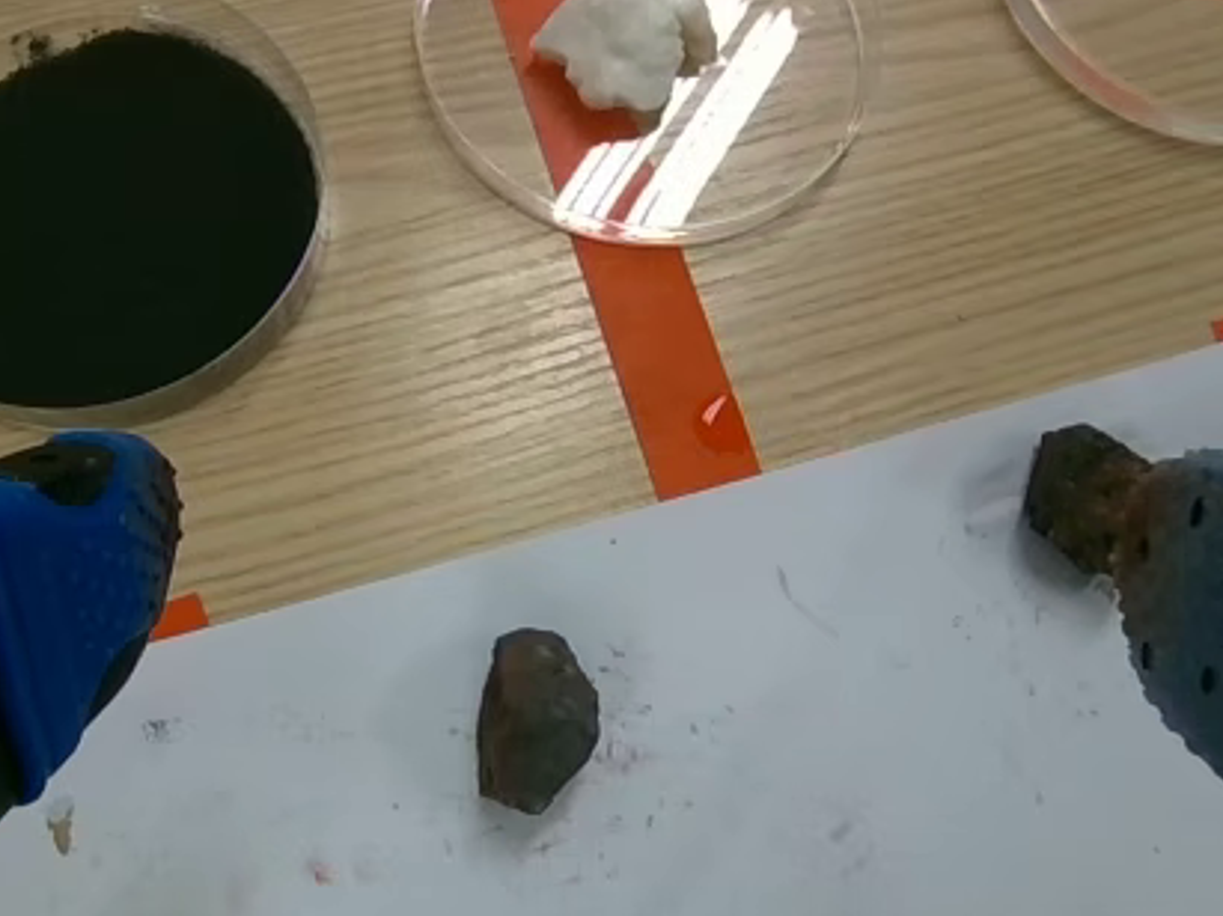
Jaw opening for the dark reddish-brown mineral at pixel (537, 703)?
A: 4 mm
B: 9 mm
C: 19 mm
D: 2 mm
C: 19 mm
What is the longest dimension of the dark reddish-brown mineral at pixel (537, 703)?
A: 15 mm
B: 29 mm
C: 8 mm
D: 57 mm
B: 29 mm
